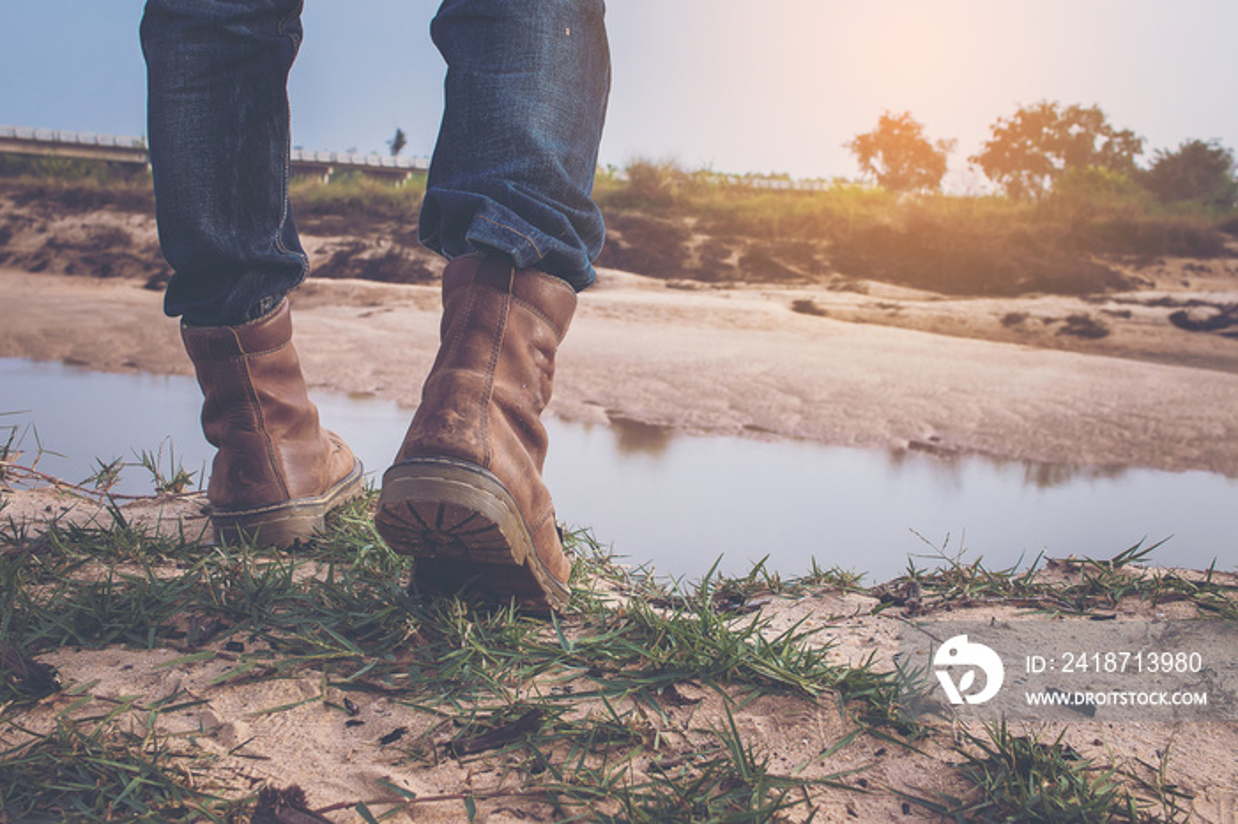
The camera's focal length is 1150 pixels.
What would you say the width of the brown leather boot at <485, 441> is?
0.09 metres
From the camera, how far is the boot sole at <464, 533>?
0.70 metres
